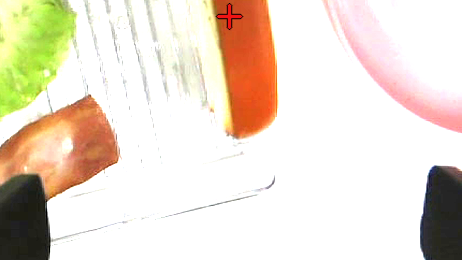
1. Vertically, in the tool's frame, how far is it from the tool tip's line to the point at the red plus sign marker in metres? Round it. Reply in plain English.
Nudge it 0.03 meters up.
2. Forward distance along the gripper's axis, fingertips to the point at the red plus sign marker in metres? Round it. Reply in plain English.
0.06 meters or so.
